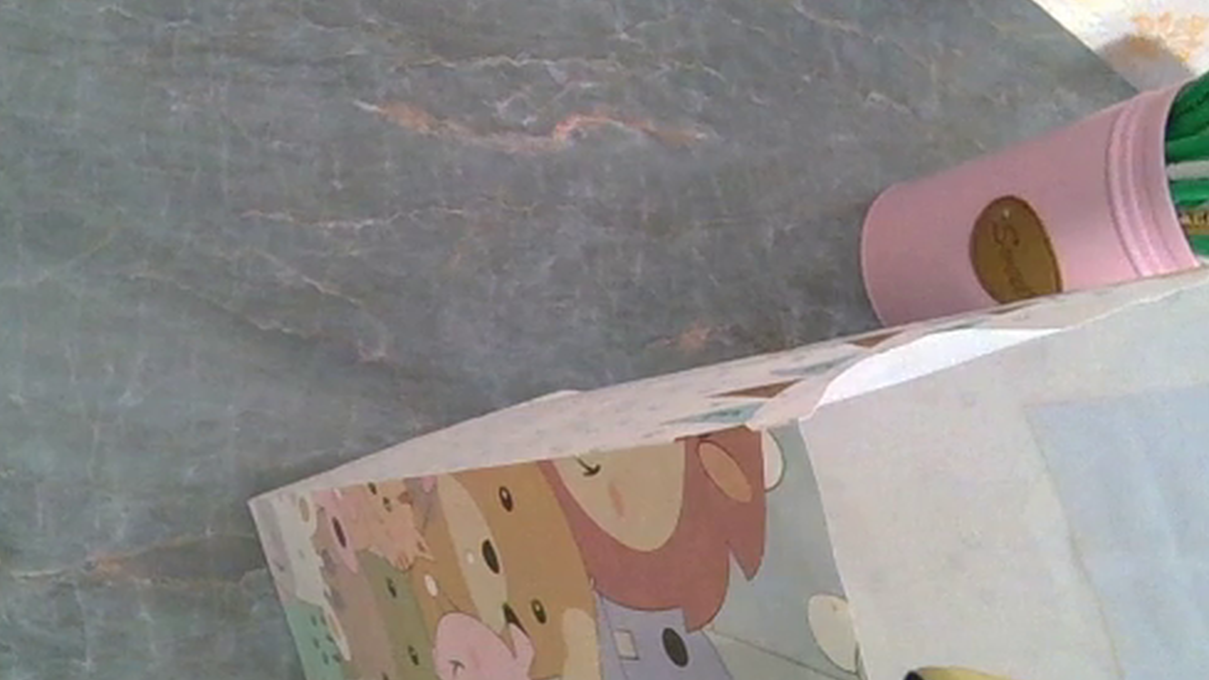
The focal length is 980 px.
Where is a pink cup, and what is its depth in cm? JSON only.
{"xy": [1056, 211], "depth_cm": 42.7}
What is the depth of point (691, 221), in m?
0.469
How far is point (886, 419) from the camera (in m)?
0.125
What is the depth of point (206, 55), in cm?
36.6
